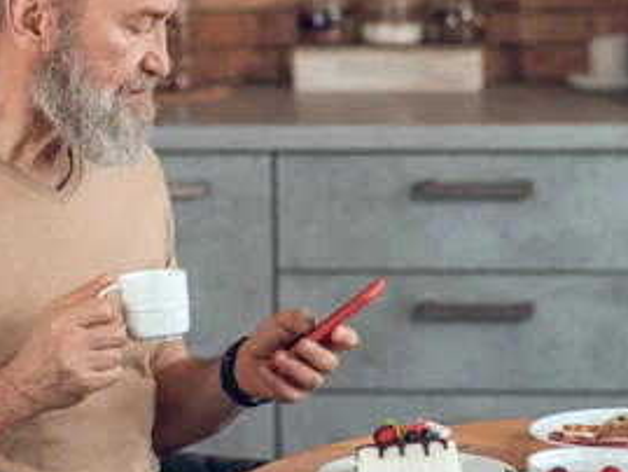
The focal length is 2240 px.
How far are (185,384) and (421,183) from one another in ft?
4.52

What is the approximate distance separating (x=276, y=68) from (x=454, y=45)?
40cm

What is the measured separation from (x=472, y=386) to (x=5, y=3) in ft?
5.75

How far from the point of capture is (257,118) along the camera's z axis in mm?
4001

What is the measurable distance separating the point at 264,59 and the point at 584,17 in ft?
2.15

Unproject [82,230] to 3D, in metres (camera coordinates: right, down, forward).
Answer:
(-0.25, -0.01, 2.44)

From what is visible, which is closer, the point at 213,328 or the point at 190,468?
the point at 190,468

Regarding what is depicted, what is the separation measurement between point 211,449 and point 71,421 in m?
1.64

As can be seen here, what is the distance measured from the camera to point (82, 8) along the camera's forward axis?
2.38 meters

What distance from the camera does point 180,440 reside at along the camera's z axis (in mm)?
2617

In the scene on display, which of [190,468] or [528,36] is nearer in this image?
[190,468]

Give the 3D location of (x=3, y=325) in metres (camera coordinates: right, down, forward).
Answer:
(-0.33, 0.09, 2.34)

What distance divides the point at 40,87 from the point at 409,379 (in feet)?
5.58

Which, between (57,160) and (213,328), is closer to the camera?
(57,160)

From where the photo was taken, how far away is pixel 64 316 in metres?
2.14

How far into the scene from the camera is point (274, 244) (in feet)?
12.9

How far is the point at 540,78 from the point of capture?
458cm

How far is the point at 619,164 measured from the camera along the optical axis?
388 centimetres

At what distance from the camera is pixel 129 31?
240 cm

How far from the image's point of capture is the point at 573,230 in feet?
12.8

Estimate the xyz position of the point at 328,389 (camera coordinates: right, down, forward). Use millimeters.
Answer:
(25, 272, 3985)
